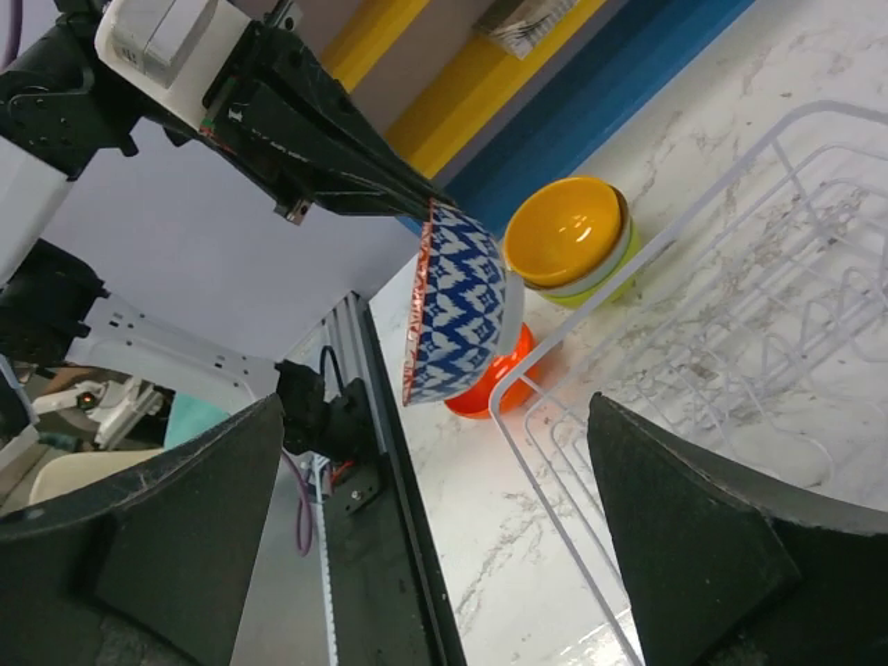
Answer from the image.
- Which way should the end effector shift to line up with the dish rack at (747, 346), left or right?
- Right.
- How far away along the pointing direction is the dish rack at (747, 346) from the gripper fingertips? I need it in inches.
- 7.2in.
